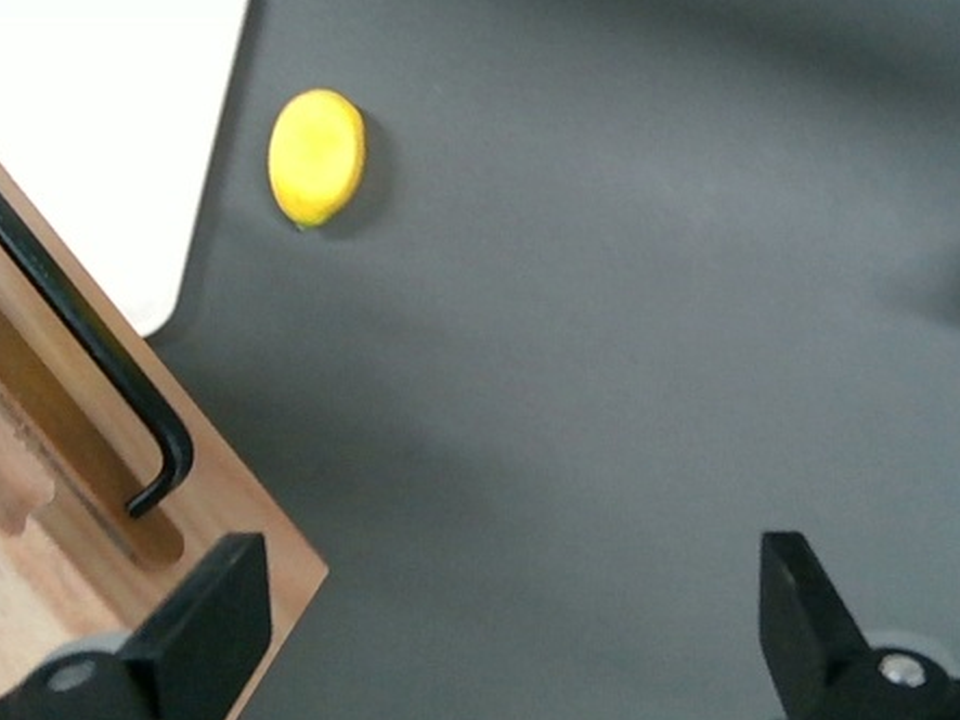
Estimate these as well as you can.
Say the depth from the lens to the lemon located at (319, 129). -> roughly 51.8 centimeters
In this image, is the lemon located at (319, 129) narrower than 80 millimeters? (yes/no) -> yes
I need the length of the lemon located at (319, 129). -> roughly 8.4 centimeters
